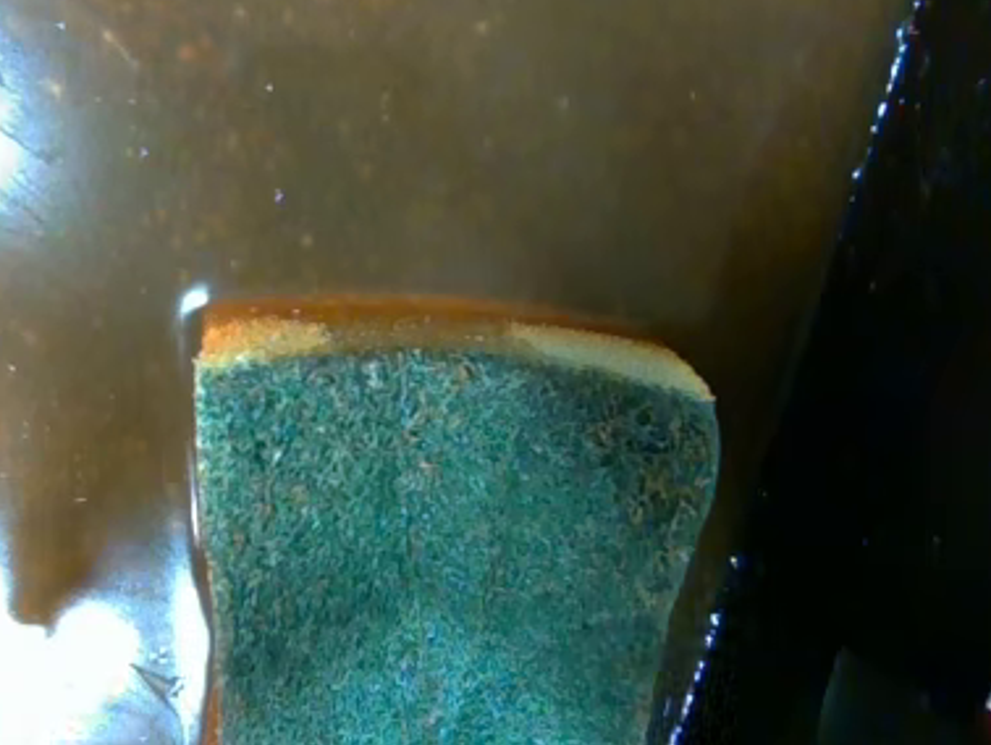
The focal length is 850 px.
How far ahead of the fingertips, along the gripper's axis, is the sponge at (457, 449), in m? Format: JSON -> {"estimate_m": 0.014}
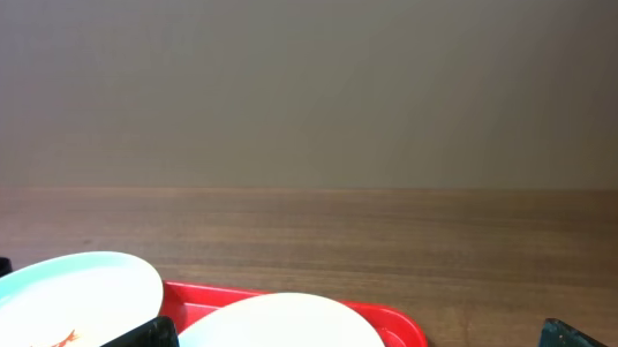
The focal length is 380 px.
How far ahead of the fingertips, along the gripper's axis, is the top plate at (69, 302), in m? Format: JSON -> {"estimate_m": 0.214}
